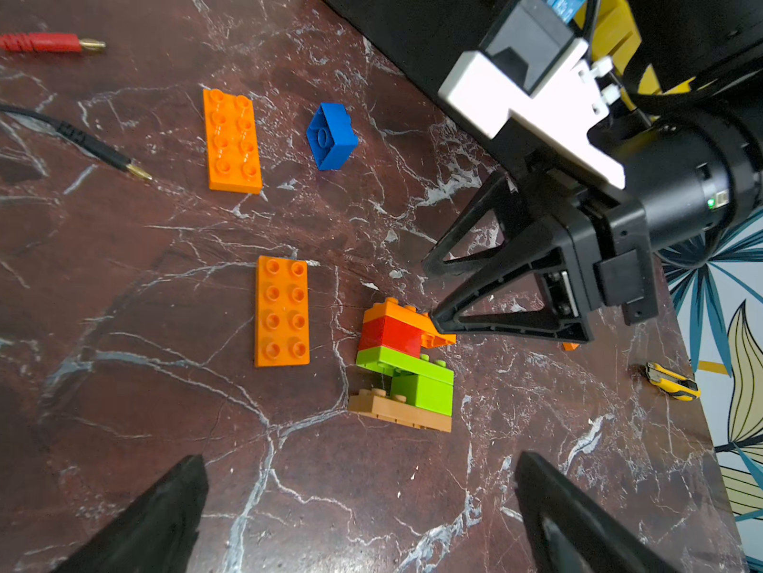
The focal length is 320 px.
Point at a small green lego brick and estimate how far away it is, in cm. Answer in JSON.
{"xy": [429, 395], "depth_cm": 22.3}
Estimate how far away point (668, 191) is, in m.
0.166
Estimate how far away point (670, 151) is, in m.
0.169
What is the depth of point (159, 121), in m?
0.197
